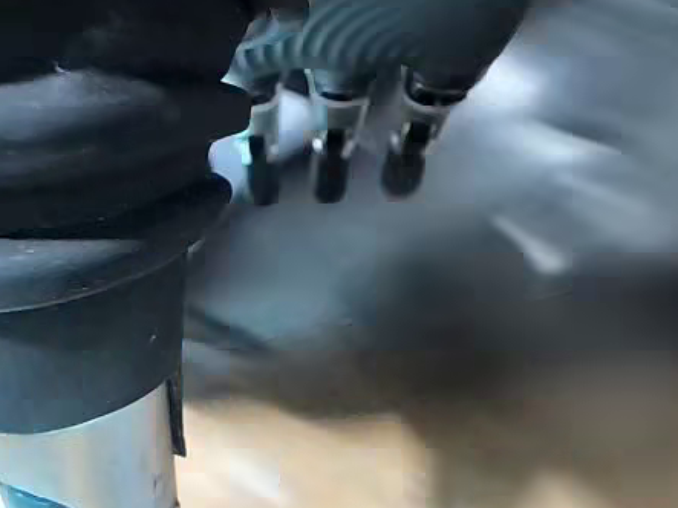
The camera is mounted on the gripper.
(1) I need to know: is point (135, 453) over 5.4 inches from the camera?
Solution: No
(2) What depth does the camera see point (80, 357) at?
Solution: 2.4 inches
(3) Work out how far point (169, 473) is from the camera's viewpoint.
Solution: 3.3 inches
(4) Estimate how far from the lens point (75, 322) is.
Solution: 2.3 inches
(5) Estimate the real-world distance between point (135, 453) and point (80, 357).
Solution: 0.9 inches
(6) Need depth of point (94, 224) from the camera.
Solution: 2.2 inches
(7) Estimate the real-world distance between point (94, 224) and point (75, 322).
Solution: 0.6 inches
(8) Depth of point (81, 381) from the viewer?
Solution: 2.5 inches
